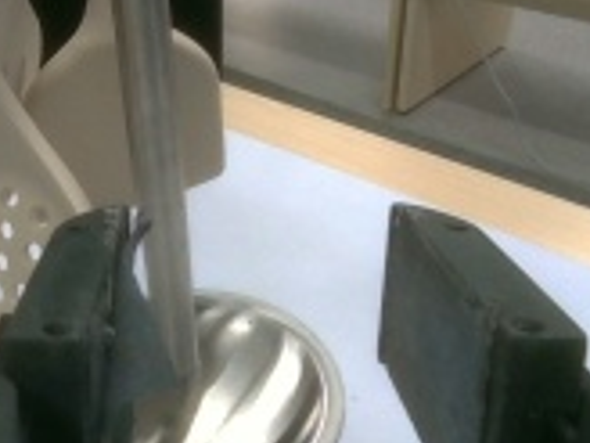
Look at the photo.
pixel x=181, y=430 distance from lens (mm)	344
pixel x=519, y=426 camera range (mm)	78
pixel x=476, y=66 camera range (mm)	2286
straight-line distance pixel x=476, y=66 to pixel x=440, y=192 (mm)	1835
distance from camera to pixel x=570, y=430 (mm)	77
pixel x=494, y=329 distance to camera (mm)	77
